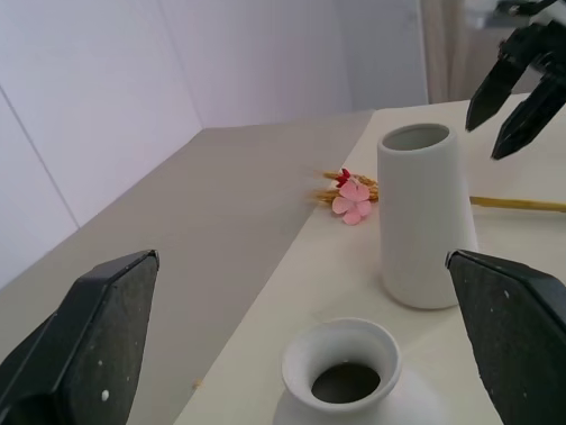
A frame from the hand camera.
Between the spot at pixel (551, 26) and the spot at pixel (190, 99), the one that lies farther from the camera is the spot at pixel (190, 99).
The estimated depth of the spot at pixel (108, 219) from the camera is 72 centimetres.
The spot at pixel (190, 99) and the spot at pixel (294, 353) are 87 centimetres apart.
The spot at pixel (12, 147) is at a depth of 62 centimetres.
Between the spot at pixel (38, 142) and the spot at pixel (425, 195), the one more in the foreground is the spot at pixel (425, 195).
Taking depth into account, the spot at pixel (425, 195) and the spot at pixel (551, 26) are 19 centimetres apart.
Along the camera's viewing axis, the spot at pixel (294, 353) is 18 centimetres out.
